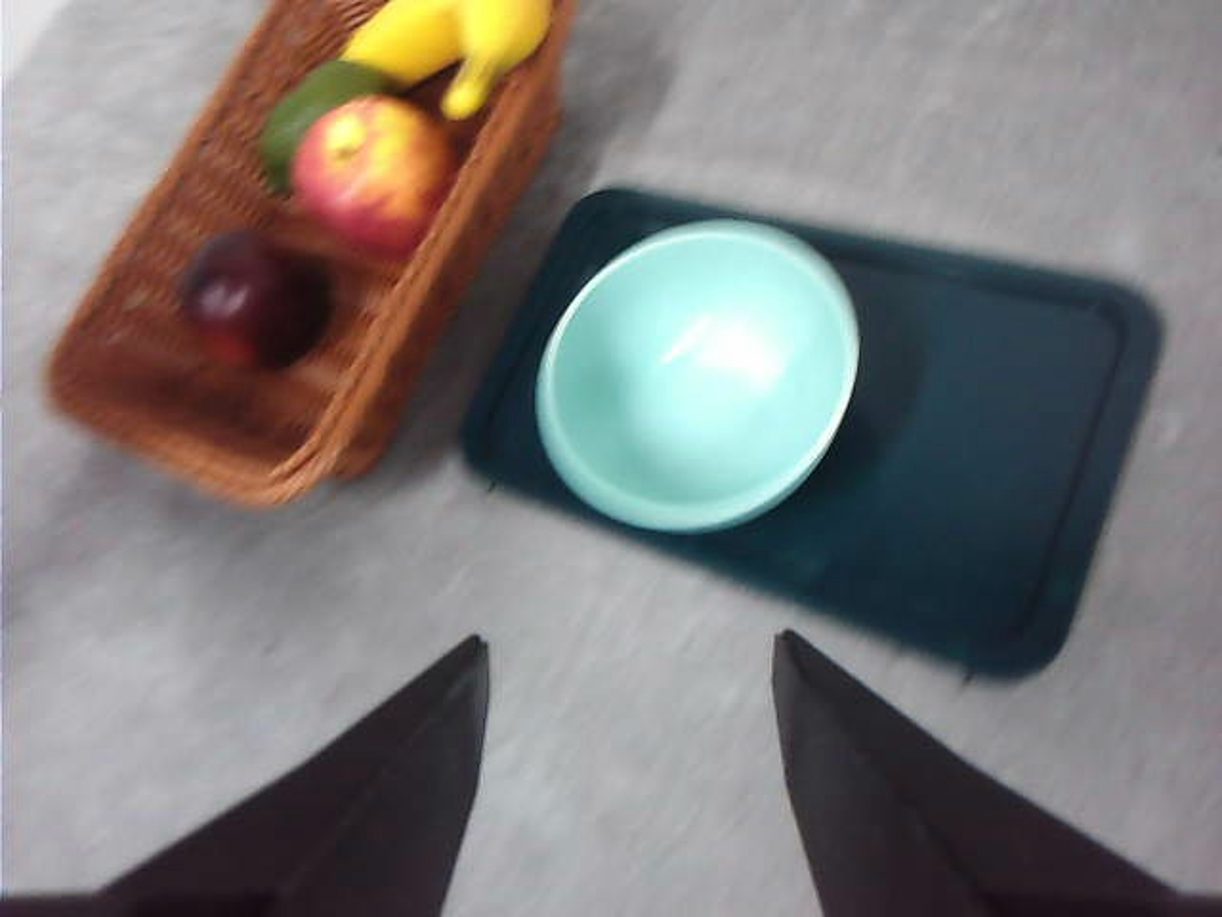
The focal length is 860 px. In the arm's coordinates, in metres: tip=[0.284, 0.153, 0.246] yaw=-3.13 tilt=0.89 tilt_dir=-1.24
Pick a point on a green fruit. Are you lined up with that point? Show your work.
Green fruit: at (316, 98)
Where the gripper would land if it went straight down: (842, 795)
Error right in the picture: about -0.212 m
Error up in the picture: about 0.320 m
Picture right, in the arm's axes = (cos(yaw), sin(yaw)) = (cos(-3.13), sin(-3.13)) = (-1.000, -0.012)
Picture up, in the arm's axes = (-sin(yaw), cos(yaw)) = (0.012, -1.000)
Move = error right * picture right + error up * picture up = -0.212 * (-1.000, -0.012) + 0.320 * (0.012, -1.000) = (0.216, -0.317) m
New position = tip + move = (0.284, 0.153) + (0.216, -0.317) = (0.500, -0.164) m
Distance to move = sqrt(0.216^2 + (-0.317)^2) = 0.384 m
Lined up (within 0.02 m)? 0.384 >= 0.02, so no
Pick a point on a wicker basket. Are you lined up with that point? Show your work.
Wicker basket: at (155, 402)
Where the gripper would land if it went straight down: (842, 795)
Error right in the picture: about -0.323 m
Error up in the picture: about 0.193 m
Picture right, in the arm's axes = (cos(yaw), sin(yaw)) = (cos(-3.13), sin(-3.13)) = (-1.000, -0.012)
Picture up, in the arm's axes = (-sin(yaw), cos(yaw)) = (0.012, -1.000)
Move = error right * picture right + error up * picture up = -0.323 * (-1.000, -0.012) + 0.193 * (0.012, -1.000) = (0.325, -0.189) m
New position = tip + move = (0.284, 0.153) + (0.325, -0.189) = (0.609, -0.036) m
Distance to move = sqrt(0.325^2 + (-0.189)^2) = 0.376 m
Lined up (within 0.02 m)? 0.376 >= 0.02, so no
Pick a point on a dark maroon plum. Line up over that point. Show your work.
Dark maroon plum: at (254, 295)
Where the gripper would land if it went straight down: (842, 795)
Error right in the picture: about -0.239 m
Error up in the picture: about 0.219 m
Picture right, in the arm's axes = (cos(yaw), sin(yaw)) = (cos(-3.13), sin(-3.13)) = (-1.000, -0.012)
Picture up, in the arm's axes = (-sin(yaw), cos(yaw)) = (0.012, -1.000)
Move = error right * picture right + error up * picture up = -0.239 * (-1.000, -0.012) + 0.219 * (0.012, -1.000) = (0.242, -0.216) m
New position = tip + move = (0.284, 0.153) + (0.242, -0.216) = (0.526, -0.063) m
Distance to move = sqrt(0.242^2 + (-0.216)^2) = 0.324 m
Already lined up (within 0.02 m)? 0.324 >= 0.02, so no
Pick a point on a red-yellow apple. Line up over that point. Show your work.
Red-yellow apple: at (373, 170)
Where the gripper would land if it went straight down: (842, 795)
Error right in the picture: about -0.170 m
Error up in the picture: about 0.260 m
Picture right, in the arm's axes = (cos(yaw), sin(yaw)) = (cos(-3.13), sin(-3.13)) = (-1.000, -0.012)
Picture up, in the arm's axes = (-sin(yaw), cos(yaw)) = (0.012, -1.000)
Move = error right * picture right + error up * picture up = -0.170 * (-1.000, -0.012) + 0.260 * (0.012, -1.000) = (0.173, -0.258) m
New position = tip + move = (0.284, 0.153) + (0.173, -0.258) = (0.457, -0.105) m
Distance to move = sqrt(0.173^2 + (-0.258)^2) = 0.311 m
Already lined up (within 0.02 m)? 0.311 >= 0.02, so no
